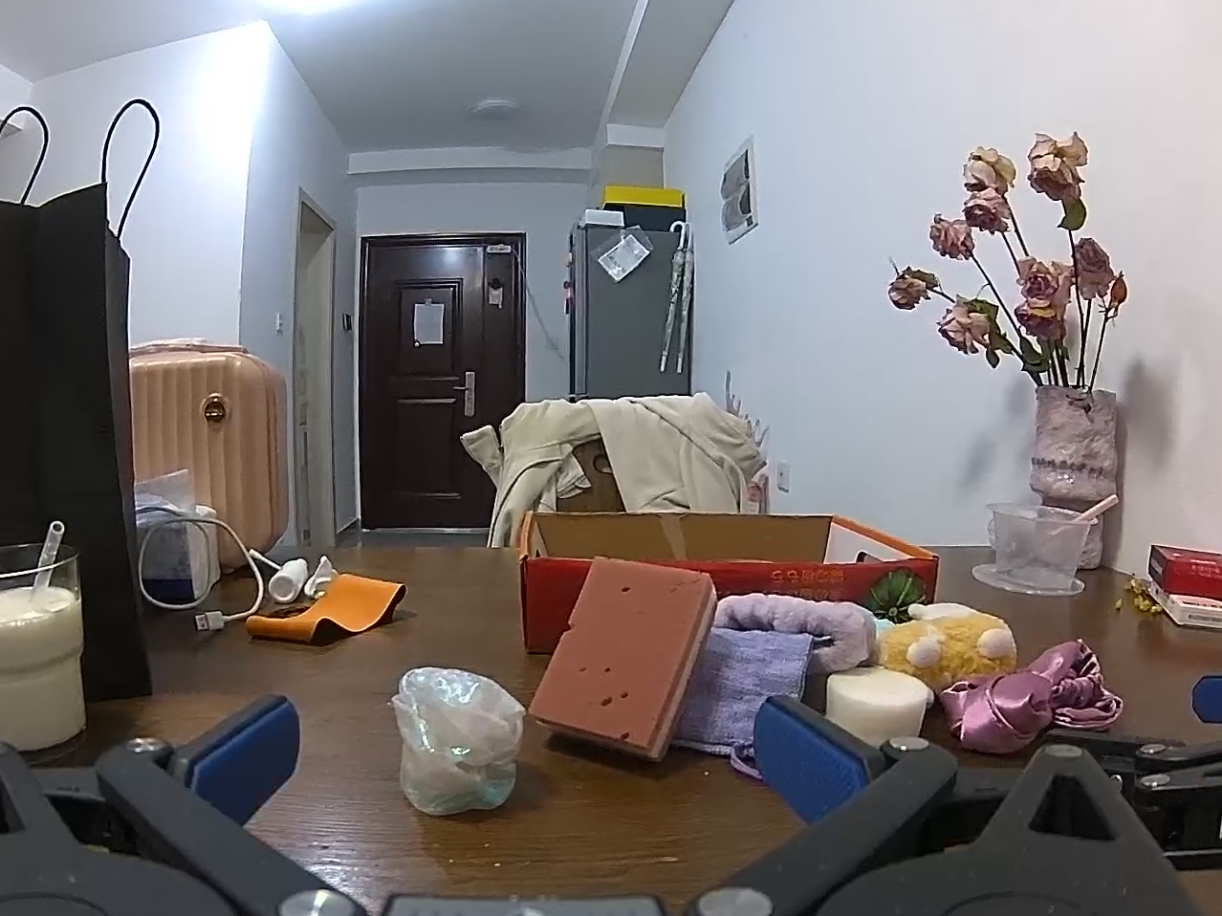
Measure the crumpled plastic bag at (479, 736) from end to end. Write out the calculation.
True size: about 5.4 cm
Opposite edges: (401, 745), (523, 731)
Size in pixels = sqrt((523 - 401)^2 + (745 - 731)^2) = 123 px
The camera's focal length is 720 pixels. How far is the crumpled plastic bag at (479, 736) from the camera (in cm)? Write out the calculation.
Distance = focal length * true size / size in pixels = 720 * 5.4 / 123 = 31.6 cm
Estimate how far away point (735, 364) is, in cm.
255.7
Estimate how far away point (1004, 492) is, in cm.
101.4
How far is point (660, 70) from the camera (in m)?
2.839
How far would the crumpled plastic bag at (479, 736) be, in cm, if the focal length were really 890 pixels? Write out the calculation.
Distance = focal length * true size / size in pixels = 890 * 5.4 / 123 = 39.1 cm
